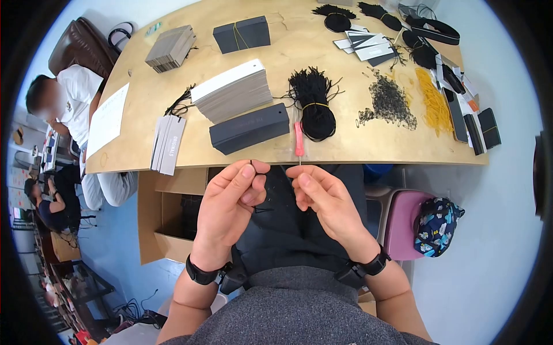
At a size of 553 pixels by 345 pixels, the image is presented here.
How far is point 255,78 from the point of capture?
24.9 centimetres

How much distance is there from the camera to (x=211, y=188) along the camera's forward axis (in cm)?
21.5

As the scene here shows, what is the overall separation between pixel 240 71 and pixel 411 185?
3.511 feet

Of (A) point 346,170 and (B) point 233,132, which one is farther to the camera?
(A) point 346,170

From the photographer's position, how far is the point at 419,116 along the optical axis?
29.9 cm

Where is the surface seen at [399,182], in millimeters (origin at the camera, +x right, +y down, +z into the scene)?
(736, 37, 888)

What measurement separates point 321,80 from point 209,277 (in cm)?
41.5

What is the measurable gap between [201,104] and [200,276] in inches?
10.70

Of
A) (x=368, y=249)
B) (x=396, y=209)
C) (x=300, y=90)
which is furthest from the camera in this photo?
(x=396, y=209)

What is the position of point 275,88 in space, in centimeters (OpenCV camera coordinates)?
(-0.4, -18.1, 33.0)

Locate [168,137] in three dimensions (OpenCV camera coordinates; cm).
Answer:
(-23.2, -8.3, 31.7)

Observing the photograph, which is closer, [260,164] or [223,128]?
[260,164]

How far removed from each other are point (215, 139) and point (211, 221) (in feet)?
0.427

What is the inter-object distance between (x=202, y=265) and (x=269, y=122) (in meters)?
0.233

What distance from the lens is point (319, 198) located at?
0.743 feet

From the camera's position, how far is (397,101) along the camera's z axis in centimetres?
30.6

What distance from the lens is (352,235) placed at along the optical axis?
0.742ft

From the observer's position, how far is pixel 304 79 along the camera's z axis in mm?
316

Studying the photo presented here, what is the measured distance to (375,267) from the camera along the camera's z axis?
233 millimetres

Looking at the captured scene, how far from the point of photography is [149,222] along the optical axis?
0.620 m

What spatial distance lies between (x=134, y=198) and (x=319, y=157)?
0.961 metres

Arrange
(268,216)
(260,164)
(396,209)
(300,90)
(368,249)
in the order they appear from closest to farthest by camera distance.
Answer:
(260,164), (368,249), (300,90), (268,216), (396,209)

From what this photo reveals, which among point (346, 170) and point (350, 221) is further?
point (346, 170)
